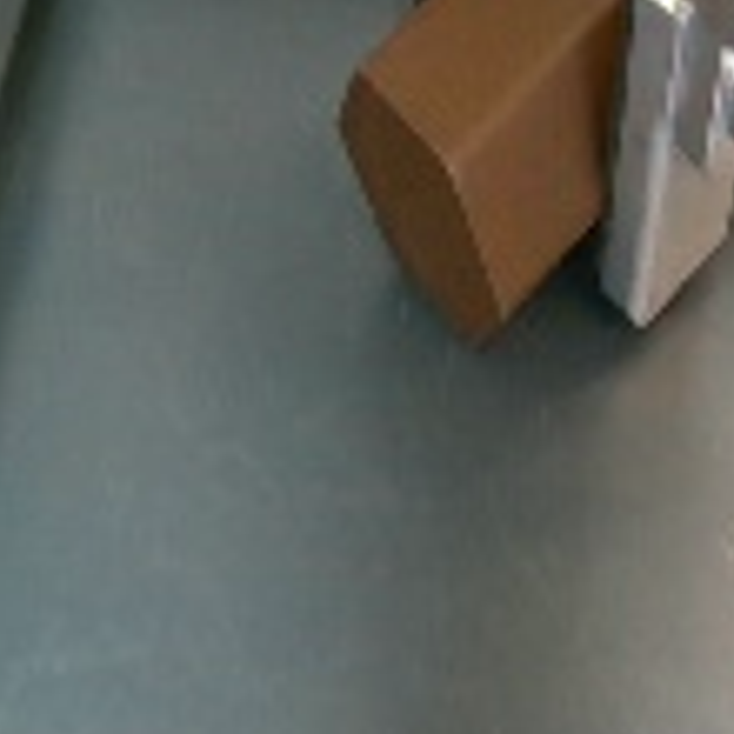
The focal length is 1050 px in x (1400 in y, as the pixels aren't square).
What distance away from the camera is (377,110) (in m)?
0.138

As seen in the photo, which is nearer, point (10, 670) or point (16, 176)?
point (10, 670)

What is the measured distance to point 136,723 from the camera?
12.0 centimetres

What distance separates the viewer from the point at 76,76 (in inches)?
6.86

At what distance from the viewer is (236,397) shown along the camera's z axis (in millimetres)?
141

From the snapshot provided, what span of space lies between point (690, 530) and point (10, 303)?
95 millimetres

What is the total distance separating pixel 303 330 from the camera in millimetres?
145

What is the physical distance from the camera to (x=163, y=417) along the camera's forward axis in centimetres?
14.0

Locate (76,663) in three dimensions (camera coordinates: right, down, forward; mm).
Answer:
(-33, 26, 124)

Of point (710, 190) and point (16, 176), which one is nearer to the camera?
point (710, 190)

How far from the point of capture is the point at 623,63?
13.8 cm

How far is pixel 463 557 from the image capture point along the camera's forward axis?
12.7cm

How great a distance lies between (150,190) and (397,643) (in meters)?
0.068

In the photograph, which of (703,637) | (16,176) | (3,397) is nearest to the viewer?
(703,637)

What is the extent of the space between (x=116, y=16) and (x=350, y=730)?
0.347ft

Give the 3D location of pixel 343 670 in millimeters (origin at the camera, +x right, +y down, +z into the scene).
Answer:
(-2, 26, 121)

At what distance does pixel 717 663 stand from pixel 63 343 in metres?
0.091

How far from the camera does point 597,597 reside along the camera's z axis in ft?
0.402

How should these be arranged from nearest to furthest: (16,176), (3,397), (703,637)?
(703,637)
(3,397)
(16,176)

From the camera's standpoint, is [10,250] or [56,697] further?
[10,250]

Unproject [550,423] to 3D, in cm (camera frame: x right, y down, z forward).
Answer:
(2.4, 0.6, 13.5)
